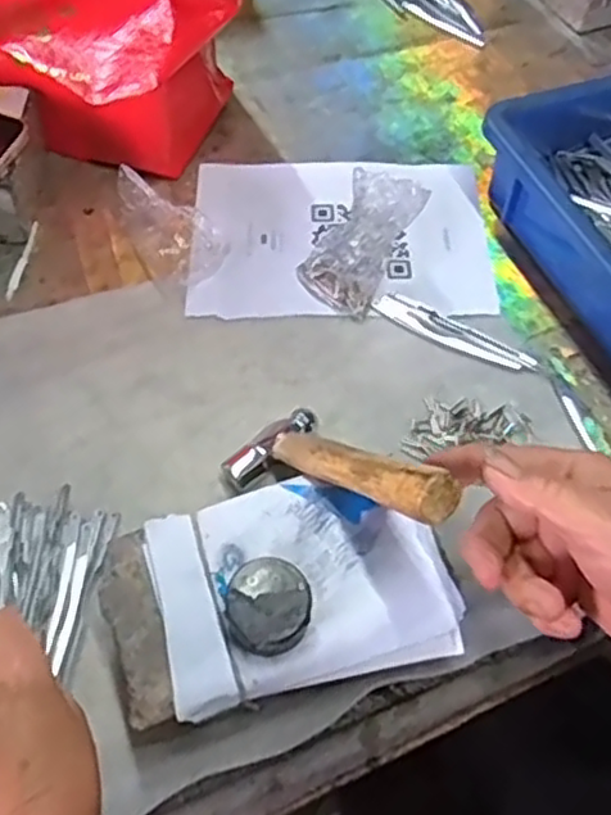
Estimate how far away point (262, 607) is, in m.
0.354
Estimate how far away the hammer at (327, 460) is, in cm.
39.4
